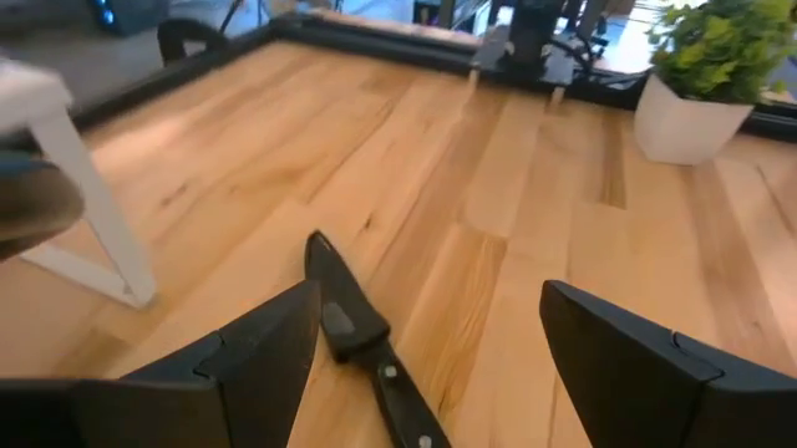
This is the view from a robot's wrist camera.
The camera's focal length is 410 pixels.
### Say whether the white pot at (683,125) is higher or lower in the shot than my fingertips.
In the shot, the white pot at (683,125) appears higher than the fingertips.

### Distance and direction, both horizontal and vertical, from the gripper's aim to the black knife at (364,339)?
The end effector points straight at the black knife at (364,339) after shifting 30 mm to the left and 73 mm down.

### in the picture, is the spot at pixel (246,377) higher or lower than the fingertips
The spot at pixel (246,377) is lower in the picture.

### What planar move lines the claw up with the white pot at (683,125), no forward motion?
Centering the claw on the white pot at (683,125) means moving it 245 mm to the right and 20 mm up.

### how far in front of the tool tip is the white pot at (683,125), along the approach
Depth-wise, along the approach, the white pot at (683,125) lies in front of the fingers by 277 mm.

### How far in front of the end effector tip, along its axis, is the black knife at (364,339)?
The black knife at (364,339) lies ahead of the gripper tips, along the gripper axis, by 84 mm.

